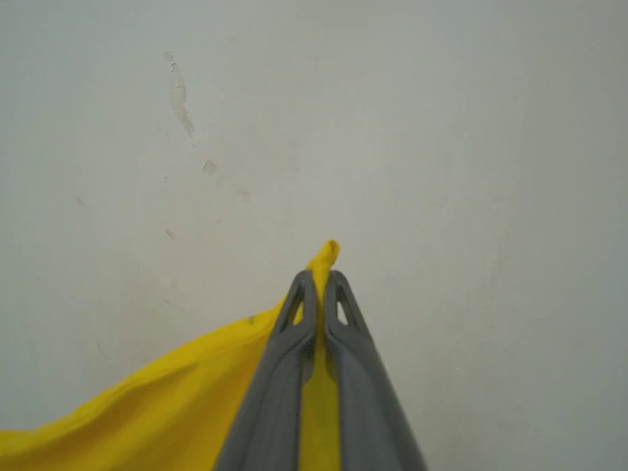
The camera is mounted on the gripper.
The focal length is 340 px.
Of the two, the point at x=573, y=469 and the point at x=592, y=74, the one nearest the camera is the point at x=592, y=74.
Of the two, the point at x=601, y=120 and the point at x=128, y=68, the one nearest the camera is the point at x=601, y=120.
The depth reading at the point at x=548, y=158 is 34 cm.
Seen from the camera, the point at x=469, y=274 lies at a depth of 37 cm.
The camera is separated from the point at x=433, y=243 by 37 cm.
